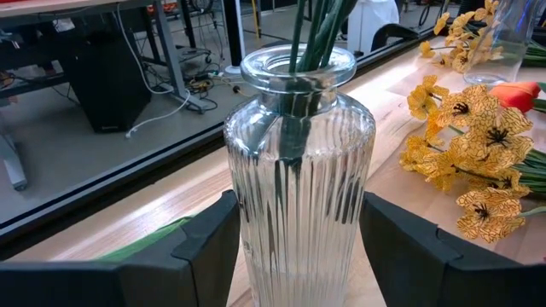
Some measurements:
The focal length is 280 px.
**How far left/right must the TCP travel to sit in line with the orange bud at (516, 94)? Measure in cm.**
Looks like 25 cm right.

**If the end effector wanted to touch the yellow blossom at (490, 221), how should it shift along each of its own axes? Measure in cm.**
Shift 11 cm right, 3 cm down and 4 cm forward.

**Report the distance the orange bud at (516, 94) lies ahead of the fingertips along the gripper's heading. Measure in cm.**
Around 21 cm to go.

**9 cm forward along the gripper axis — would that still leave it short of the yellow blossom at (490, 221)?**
Nope

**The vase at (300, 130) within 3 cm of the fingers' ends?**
Nope

